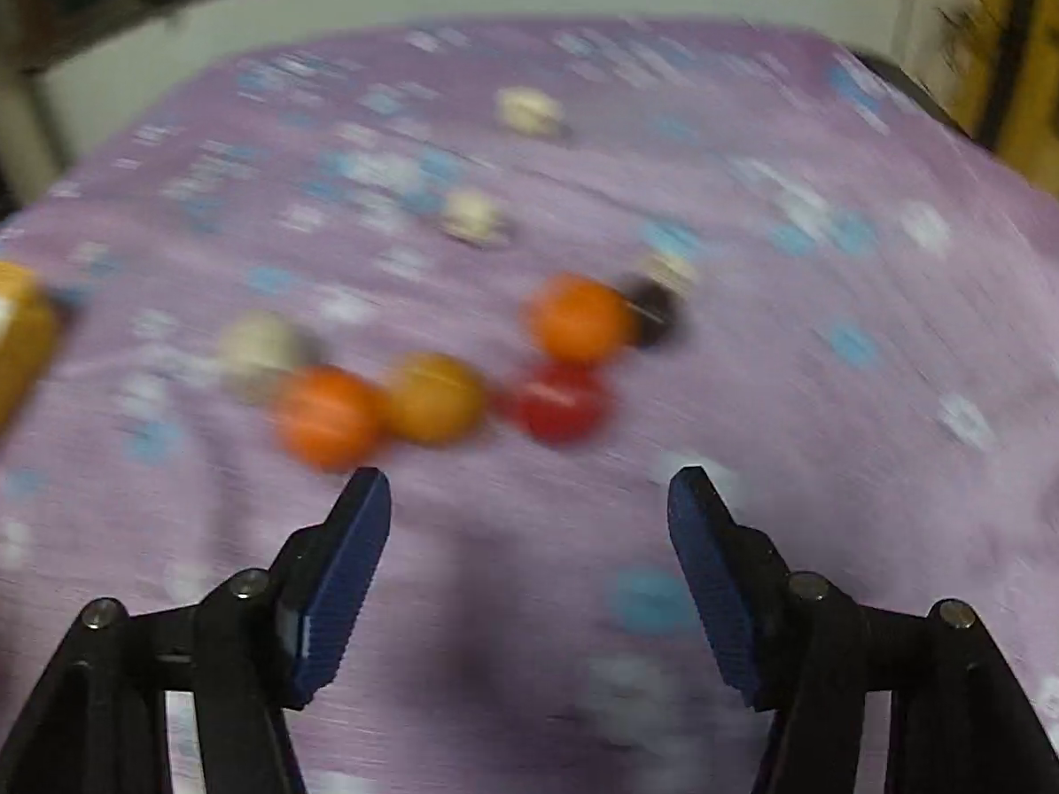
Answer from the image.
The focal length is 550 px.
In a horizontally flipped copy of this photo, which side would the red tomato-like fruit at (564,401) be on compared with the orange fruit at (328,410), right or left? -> left
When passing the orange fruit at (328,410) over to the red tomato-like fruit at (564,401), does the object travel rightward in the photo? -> yes
